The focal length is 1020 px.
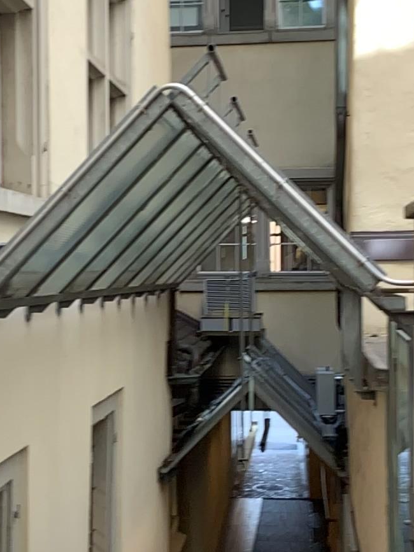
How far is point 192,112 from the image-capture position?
12.7 ft

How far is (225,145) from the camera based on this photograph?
3832mm

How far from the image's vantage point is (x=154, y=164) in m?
4.41

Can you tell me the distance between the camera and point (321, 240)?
3.96m

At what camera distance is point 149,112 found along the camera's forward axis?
13.0 feet
